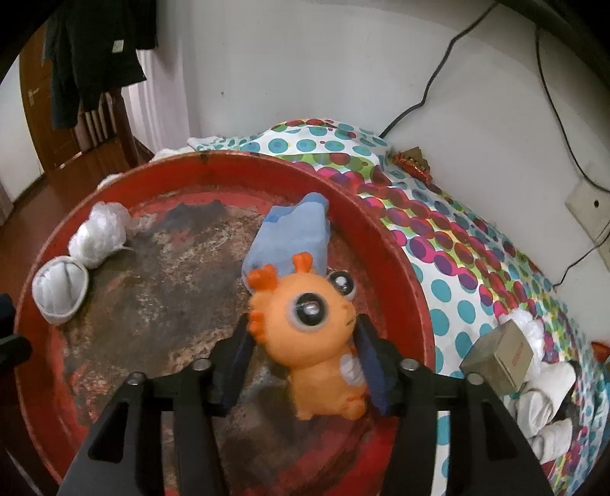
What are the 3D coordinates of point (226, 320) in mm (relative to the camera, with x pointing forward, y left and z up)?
(150, 53, -42)

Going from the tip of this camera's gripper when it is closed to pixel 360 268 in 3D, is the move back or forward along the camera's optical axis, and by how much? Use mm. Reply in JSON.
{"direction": "forward", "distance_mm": 54}

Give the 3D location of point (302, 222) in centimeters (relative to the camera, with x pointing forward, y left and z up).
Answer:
(15.9, 0.1, 2.5)

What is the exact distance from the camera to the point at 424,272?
0.199 m

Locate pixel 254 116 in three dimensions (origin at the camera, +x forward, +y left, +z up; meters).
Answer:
(0.467, 0.115, 0.332)

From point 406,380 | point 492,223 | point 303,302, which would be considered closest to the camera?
point 406,380

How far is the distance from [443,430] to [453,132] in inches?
13.36

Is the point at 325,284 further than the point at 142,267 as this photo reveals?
No

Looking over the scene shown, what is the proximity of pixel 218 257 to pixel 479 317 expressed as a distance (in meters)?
0.244

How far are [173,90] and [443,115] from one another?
90.0 cm

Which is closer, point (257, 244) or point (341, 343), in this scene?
point (341, 343)

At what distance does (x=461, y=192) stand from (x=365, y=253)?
23.3 centimetres

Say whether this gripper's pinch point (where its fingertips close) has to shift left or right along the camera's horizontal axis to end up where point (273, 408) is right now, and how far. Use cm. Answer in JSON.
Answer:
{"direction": "left", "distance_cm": 2.0}

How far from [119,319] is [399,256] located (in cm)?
21.2

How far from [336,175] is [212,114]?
1.793 ft

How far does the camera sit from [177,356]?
0.129 meters

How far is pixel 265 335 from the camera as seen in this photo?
0.307 feet

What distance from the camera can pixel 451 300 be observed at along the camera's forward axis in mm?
184

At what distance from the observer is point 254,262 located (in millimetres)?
145

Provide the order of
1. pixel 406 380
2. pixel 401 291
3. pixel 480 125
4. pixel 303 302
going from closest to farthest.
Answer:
pixel 406 380 < pixel 303 302 < pixel 401 291 < pixel 480 125

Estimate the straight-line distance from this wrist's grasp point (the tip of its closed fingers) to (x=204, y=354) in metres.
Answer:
0.071

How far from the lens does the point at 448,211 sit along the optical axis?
264 millimetres

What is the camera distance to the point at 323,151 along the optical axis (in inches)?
10.46

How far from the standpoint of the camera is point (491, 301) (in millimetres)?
188

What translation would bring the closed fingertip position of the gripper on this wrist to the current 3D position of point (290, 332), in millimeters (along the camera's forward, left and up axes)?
(-39, 7, 8)

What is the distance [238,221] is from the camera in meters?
0.204

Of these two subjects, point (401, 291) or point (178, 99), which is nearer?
point (401, 291)
